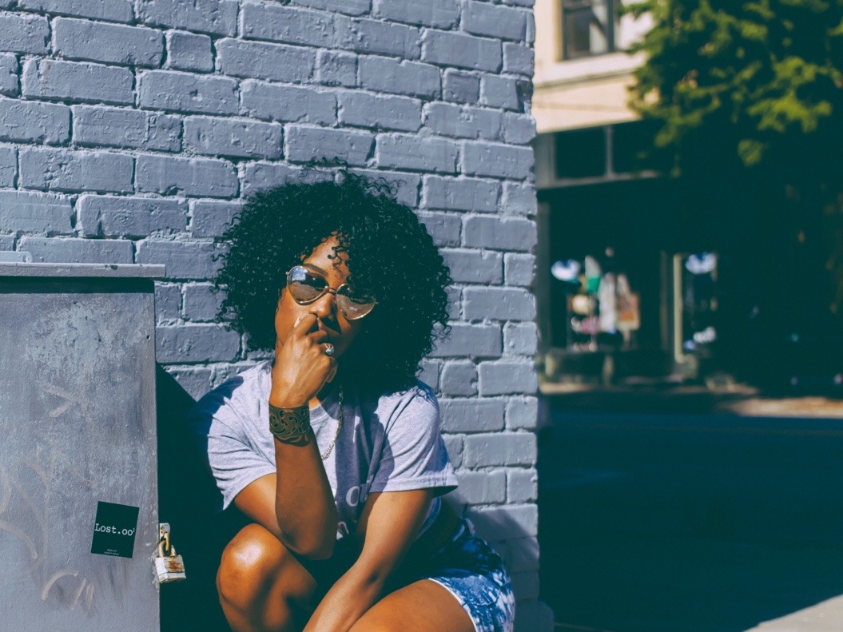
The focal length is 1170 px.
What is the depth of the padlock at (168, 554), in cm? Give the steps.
Edges: (160, 523), (171, 582)
Real span ≈ 13.7 cm
Span in the image = √((171 - 160)² + (582 - 523)²) = 60 px
Distance = focal length × real span / span in the image = 1170 × 13.7 / 60 = 267.1 cm
